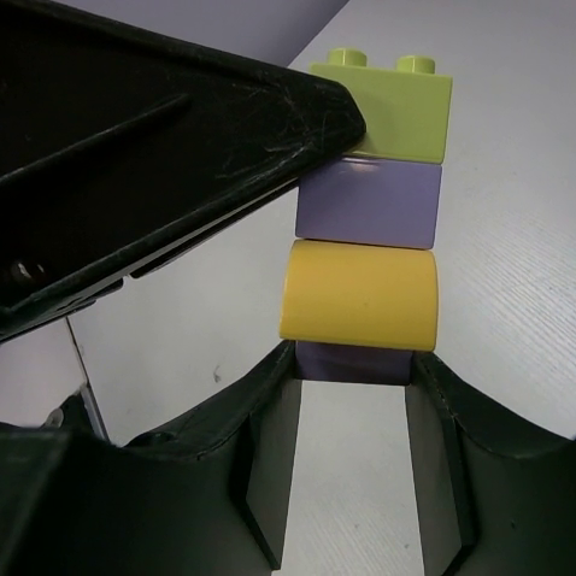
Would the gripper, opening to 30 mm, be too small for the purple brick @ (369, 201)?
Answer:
No.
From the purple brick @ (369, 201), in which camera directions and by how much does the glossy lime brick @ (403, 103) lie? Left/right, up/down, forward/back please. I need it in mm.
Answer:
Right 8 mm, up 22 mm, back 2 mm.
